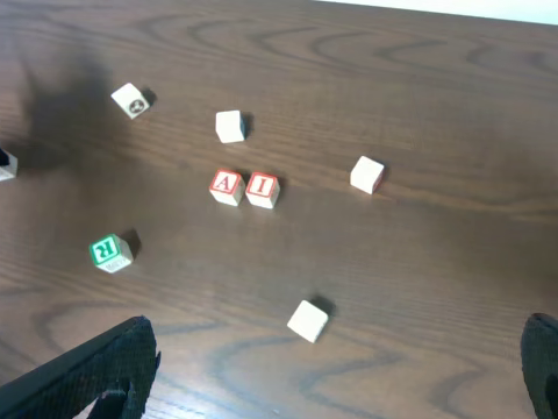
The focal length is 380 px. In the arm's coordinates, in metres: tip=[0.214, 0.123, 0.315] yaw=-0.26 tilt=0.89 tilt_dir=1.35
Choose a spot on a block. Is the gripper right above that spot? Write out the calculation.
Block: pixel (308, 320)
Spot straight below the gripper: (348, 383)
Offset right in the image ≈ -0.039 m
Offset up in the image ≈ 0.058 m
Image right, in the arm's axes = (cos(yaw), sin(yaw)) = (cos(-0.26), sin(-0.26)) = (0.966, -0.257)
Image up, in the arm's axes = (-sin(yaw), cos(yaw)) = (0.257, 0.966)
Move = offset right · image right + offset up · image up = -0.039 · (0.966, -0.257) + 0.058 · (0.257, 0.966) = (-0.023, 0.066) m
New position = tip + move = (0.214, 0.123) + (-0.023, 0.066) = (0.191, 0.189) m
Distance to move = √((-0.023)² + 0.066²) = 0.070 m
Lined up (within 0.02 m)? 0.070 ≥ 0.02, so no
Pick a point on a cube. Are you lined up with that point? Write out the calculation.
Cube: pixel (112, 257)
Spot straight below the gripper: (348, 383)
Offset right in the image ≈ -0.262 m
Offset up in the image ≈ 0.123 m
Image right, in the arm's axes = (cos(yaw), sin(yaw)) = (cos(-0.26), sin(-0.26)) = (0.966, -0.257)
Image up, in the arm's axes = (-sin(yaw), cos(yaw)) = (0.257, 0.966)
Move = offset right · image right + offset up · image up = -0.262 · (0.966, -0.257) + 0.123 · (0.257, 0.966) = (-0.221, 0.186) m
New position = tip + move = (0.214, 0.123) + (-0.221, 0.186) = (-0.007, 0.309) m
Distance to move = √((-0.221)² + 0.186²) = 0.289 m
Lined up (within 0.02 m)? 0.289 ≥ 0.02, so no
